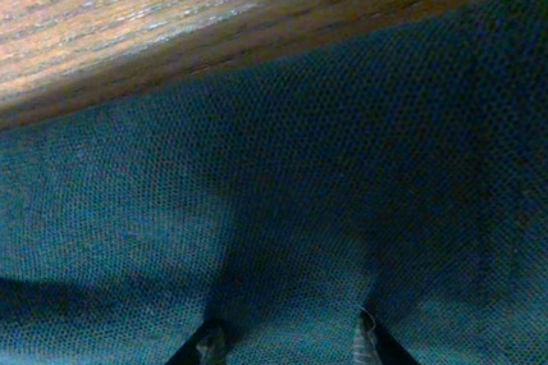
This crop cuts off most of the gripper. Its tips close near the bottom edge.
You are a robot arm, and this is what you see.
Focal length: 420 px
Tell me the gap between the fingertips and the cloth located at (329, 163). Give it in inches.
1.8
